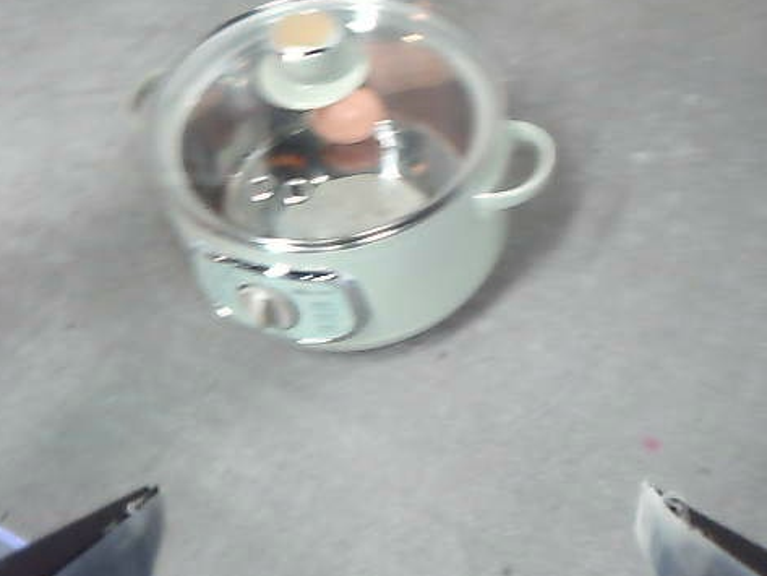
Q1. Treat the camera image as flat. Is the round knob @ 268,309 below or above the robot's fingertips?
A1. above

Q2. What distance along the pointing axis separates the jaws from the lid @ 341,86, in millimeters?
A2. approximately 370 mm

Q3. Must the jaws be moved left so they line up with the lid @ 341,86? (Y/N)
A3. Y

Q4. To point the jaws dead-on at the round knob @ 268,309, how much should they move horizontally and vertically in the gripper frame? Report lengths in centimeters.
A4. left by 9 cm; down by 6 cm

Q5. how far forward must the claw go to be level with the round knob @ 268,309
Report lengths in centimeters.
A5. approximately 33 cm

